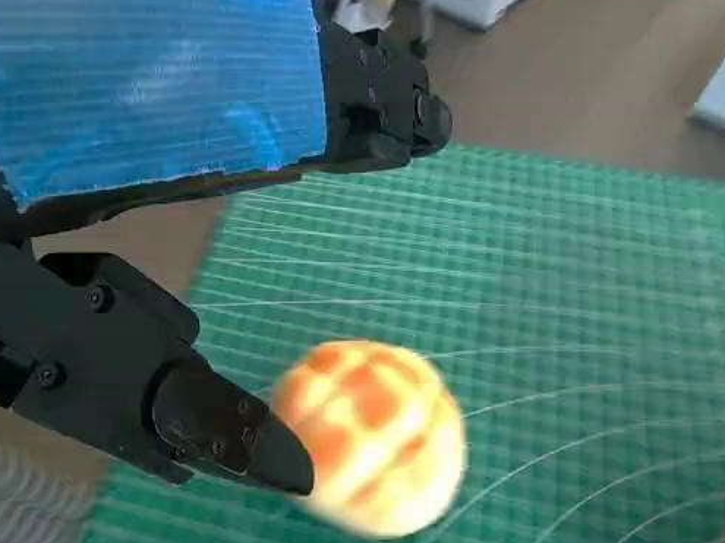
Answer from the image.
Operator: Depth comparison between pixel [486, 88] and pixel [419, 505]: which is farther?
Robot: Pixel [486, 88]
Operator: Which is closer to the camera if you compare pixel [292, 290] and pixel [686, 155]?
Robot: Pixel [292, 290]
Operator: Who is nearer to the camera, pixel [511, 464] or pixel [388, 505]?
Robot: Pixel [388, 505]
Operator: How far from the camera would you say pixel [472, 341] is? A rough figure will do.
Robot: Approx. 29 centimetres
